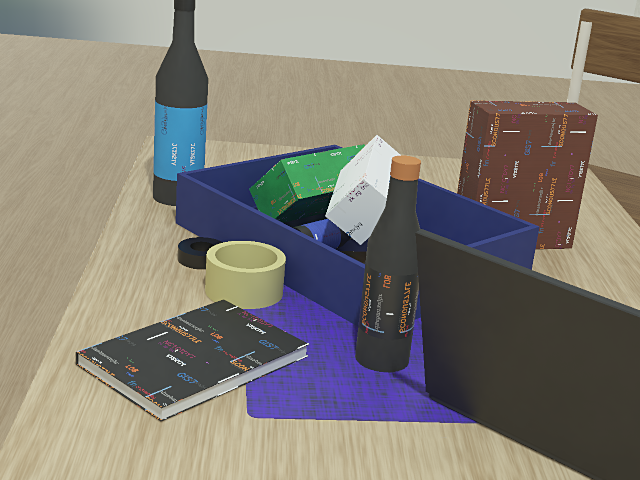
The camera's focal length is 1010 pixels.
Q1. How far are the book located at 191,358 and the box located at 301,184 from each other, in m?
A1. The actual distance between the book located at 191,358 and the box located at 301,184 is close to 0.41 m.

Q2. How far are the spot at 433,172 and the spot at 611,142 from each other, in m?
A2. The actual distance between the spot at 433,172 and the spot at 611,142 is close to 3.08 m.

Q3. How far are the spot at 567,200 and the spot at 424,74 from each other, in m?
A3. The actual distance between the spot at 567,200 and the spot at 424,74 is close to 4.23 m.

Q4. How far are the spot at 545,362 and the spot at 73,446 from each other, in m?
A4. The actual distance between the spot at 545,362 and the spot at 73,446 is close to 0.43 m.

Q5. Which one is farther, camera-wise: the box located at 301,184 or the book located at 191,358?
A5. When the box located at 301,184 and the book located at 191,358 are compared by camera distance, the farther is the box.

